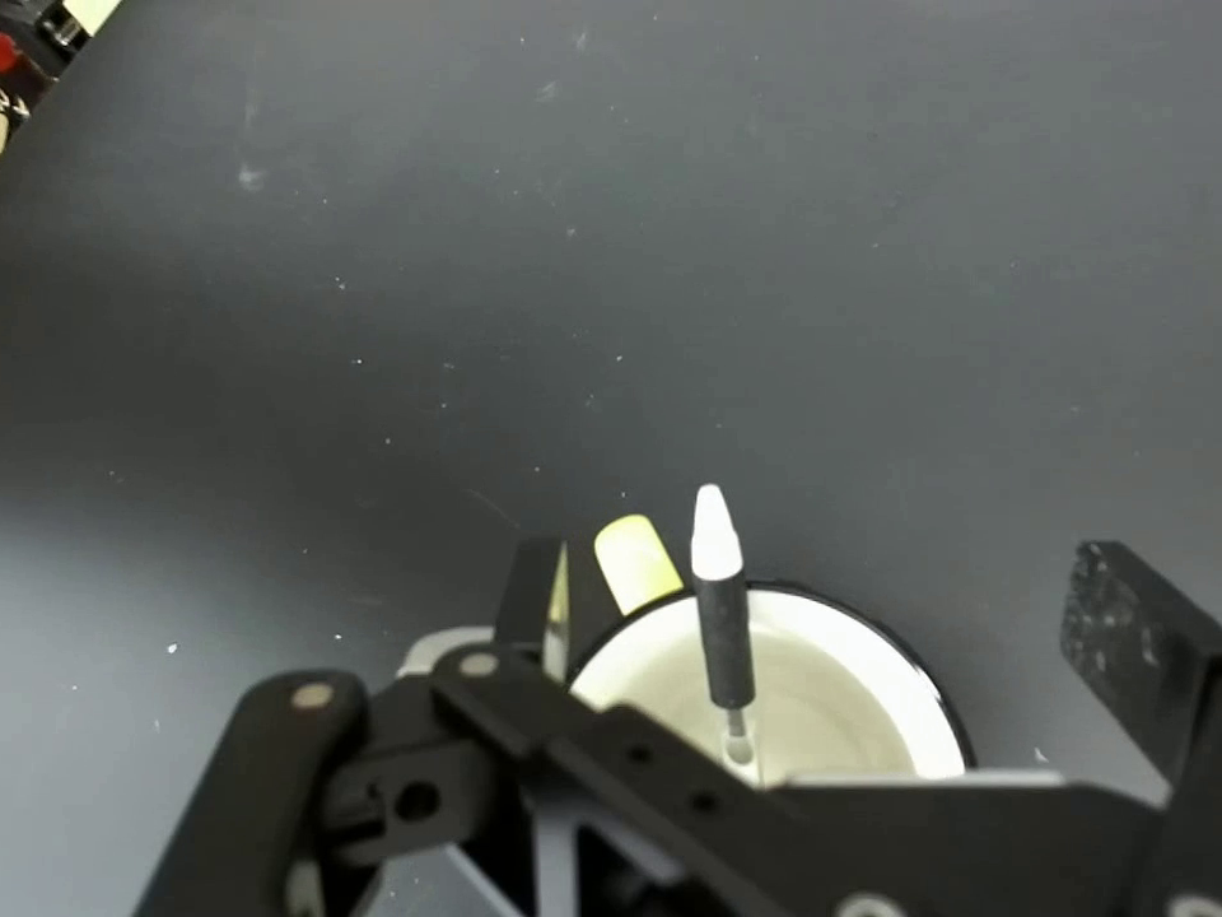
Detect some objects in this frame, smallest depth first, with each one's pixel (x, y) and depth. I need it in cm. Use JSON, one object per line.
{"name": "black and white pen", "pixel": [717, 566], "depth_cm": 19.2}
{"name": "white bowl", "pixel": [835, 696], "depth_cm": 20.9}
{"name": "yellow marker", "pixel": [637, 568], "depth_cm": 23.1}

